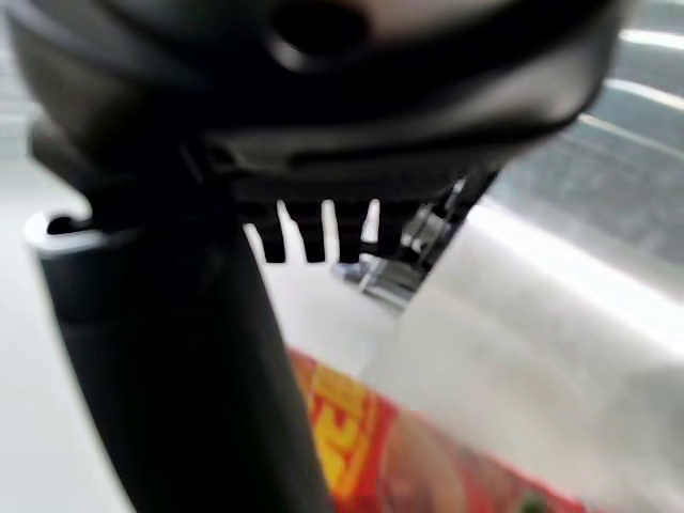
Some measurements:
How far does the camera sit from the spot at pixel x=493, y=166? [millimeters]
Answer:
64 millimeters
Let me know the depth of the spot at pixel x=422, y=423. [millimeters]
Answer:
132 millimeters
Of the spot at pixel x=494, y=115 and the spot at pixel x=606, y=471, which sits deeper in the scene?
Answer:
The spot at pixel x=606, y=471
